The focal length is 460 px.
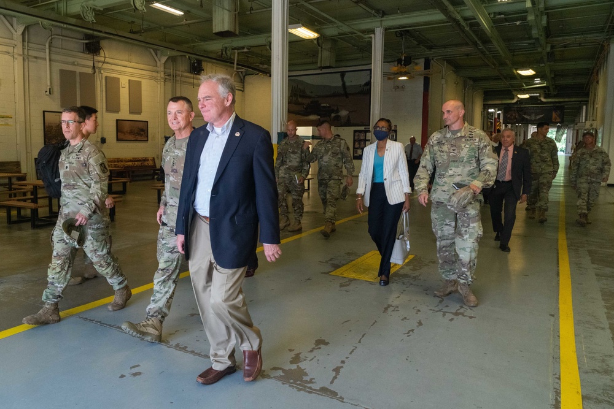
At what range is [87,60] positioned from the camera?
15539 millimetres

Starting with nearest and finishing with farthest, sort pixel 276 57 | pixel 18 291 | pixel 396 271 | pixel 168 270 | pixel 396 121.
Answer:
pixel 168 270
pixel 18 291
pixel 396 271
pixel 276 57
pixel 396 121

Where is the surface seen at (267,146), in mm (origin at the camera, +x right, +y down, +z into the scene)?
(-227, -331, 2629)

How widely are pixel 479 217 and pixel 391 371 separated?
1.90 m

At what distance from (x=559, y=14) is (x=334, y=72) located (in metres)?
9.49

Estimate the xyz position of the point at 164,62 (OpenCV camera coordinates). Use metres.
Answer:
(-5.68, -5.67, 18.25)

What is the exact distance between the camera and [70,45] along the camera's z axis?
15.0 meters

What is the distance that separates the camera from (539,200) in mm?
9141

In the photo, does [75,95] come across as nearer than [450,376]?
No

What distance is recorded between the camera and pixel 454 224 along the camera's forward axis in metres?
4.29

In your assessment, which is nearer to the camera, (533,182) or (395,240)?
(395,240)

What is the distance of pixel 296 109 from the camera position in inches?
873

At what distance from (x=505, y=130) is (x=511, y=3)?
7.47 m

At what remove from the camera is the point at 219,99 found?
2557 mm

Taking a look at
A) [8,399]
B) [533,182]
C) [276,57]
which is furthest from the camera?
[533,182]

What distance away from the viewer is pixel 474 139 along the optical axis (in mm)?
4211

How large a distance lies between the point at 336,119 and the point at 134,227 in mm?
14458

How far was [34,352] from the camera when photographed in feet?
10.3

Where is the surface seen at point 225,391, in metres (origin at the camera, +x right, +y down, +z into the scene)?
(-0.48, 1.09, 2.68)

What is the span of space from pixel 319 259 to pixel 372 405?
11.1ft

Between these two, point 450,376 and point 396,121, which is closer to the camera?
point 450,376

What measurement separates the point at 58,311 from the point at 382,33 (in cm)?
1257

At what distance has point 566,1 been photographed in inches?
465
